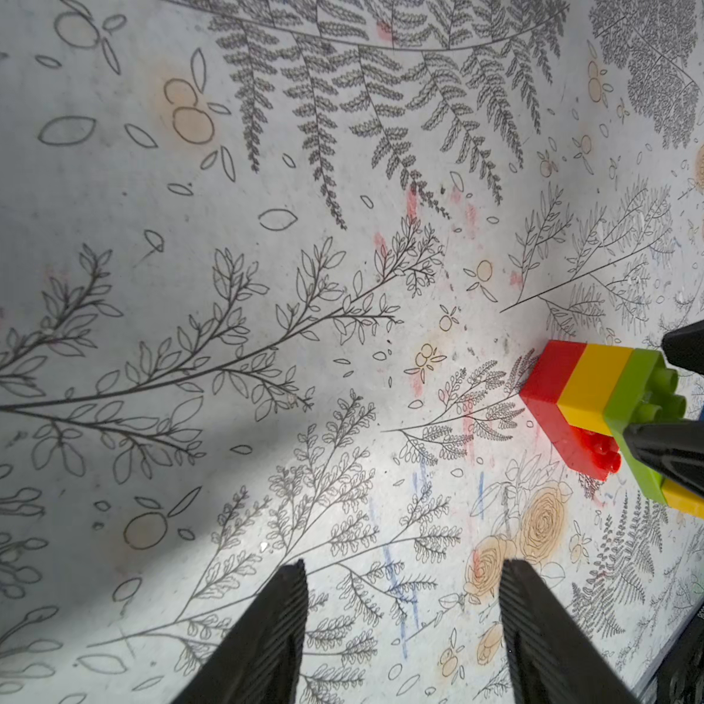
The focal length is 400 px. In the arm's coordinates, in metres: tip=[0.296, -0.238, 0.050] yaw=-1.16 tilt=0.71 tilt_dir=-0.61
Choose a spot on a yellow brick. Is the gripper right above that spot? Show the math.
Yellow brick: at (592, 382)
Spot straight below the gripper: (324, 509)
Offset right in the picture ≈ 0.104 m
Offset up in the picture ≈ 0.031 m
Picture right, in the arm's axes = (cos(yaw), sin(yaw)) = (cos(-1.16), sin(-1.16)) = (0.399, -0.917)
Picture up, in the arm's axes = (-sin(yaw), cos(yaw)) = (0.917, 0.399)
Move = offset right · picture right + offset up · picture up = 0.104 · (0.399, -0.917) + 0.031 · (0.917, 0.399) = (0.070, -0.083) m
Goal = tip + move = (0.296, -0.238) + (0.070, -0.083) = (0.366, -0.321) m
Length of the move = √(0.070² + (-0.083)²) = 0.109 m
Lined up (within 0.02 m)? 0.109 ≥ 0.02, so no
